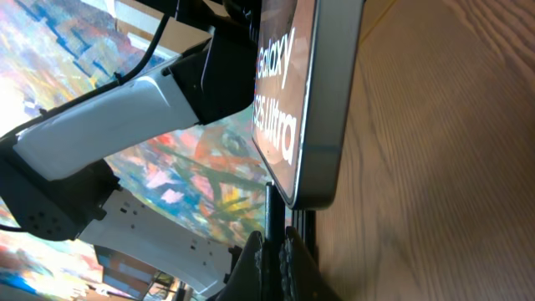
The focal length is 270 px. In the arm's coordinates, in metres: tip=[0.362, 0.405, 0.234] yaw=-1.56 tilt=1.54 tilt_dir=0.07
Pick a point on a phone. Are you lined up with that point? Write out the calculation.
Phone: pixel (298, 115)
Spot straight below the gripper: below the picture
Offset right in the picture ≈ 0.051 m
Offset up in the picture ≈ -0.017 m (measured in the arm's xy plane; from this camera angle, the point appears above the landing spot)
Picture right, in the arm's axes = (cos(yaw), sin(yaw)) = (cos(-1.56), sin(-1.56)) = (0.011, -1.000)
Picture up, in the arm's axes = (-sin(yaw), cos(yaw)) = (1.000, 0.011)
Move = offset right × picture right + offset up × picture up = 0.051 × (0.011, -1.000) + (-0.017) × (1.000, 0.011) = (-0.016, -0.051) m
New position = tip + move = (0.362, 0.405) + (-0.016, -0.051) = (0.346, 0.354) m
Distance to move = √((-0.016)² + (-0.051)²) = 0.053 m
Lined up (within 0.02 m)? 0.053 ≥ 0.02, so no
